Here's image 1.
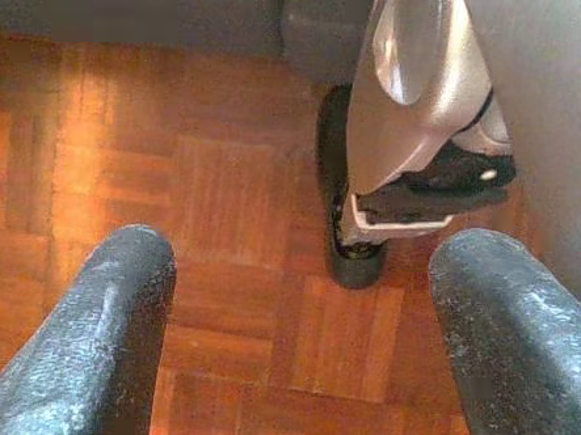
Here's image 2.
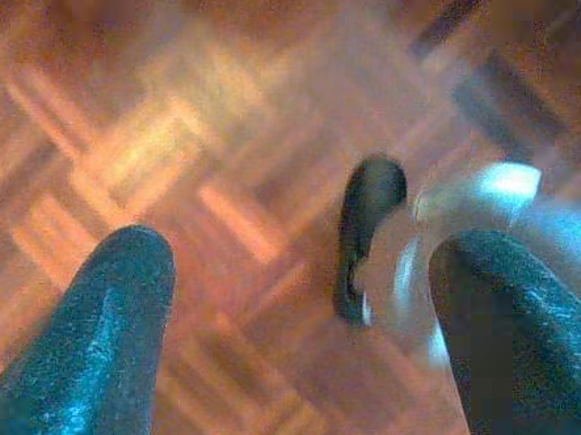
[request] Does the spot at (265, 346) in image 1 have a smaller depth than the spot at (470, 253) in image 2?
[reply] No.
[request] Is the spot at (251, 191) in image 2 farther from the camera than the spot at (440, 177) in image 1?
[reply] Yes.
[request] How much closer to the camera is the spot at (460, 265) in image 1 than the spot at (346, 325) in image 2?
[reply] 0.569 m.
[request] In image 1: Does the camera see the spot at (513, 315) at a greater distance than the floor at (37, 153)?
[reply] No.
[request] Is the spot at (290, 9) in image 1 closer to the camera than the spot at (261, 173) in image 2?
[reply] Yes.
